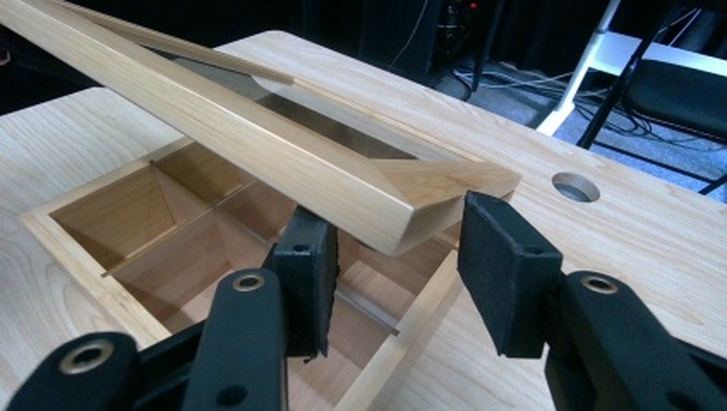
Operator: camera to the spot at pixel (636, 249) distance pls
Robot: 0.338 m.
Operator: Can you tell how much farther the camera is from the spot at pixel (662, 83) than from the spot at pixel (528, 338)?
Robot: It's 0.937 m deeper.
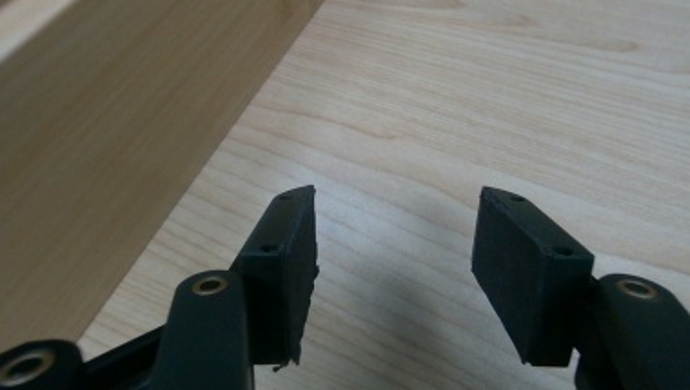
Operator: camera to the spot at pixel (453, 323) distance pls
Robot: 0.122 m.
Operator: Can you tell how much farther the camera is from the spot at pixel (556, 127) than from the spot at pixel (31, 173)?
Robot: It's 0.064 m deeper.
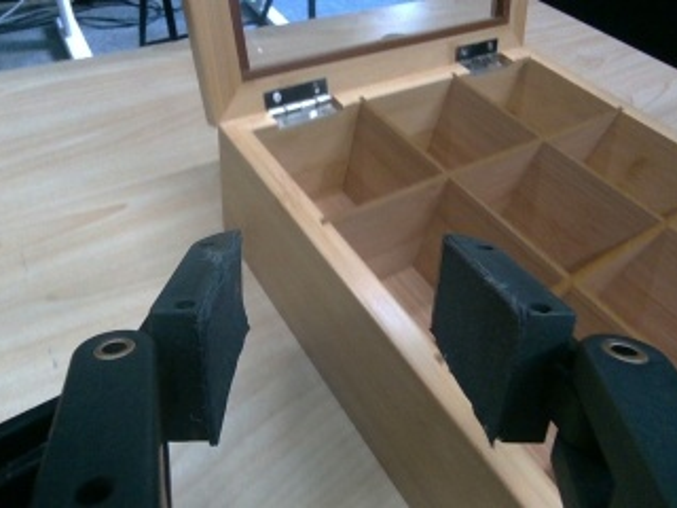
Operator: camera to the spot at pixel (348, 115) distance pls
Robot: 0.249 m.
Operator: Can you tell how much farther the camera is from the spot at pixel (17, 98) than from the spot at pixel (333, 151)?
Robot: It's 0.066 m deeper.
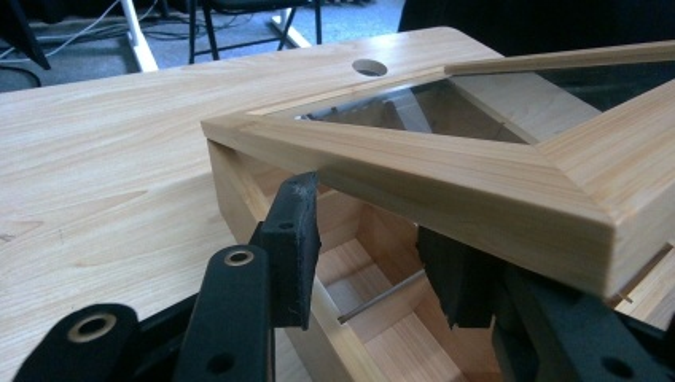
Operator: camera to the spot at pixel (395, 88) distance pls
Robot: 0.298 m.
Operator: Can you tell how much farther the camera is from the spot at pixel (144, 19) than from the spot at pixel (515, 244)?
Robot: It's 1.683 m deeper.
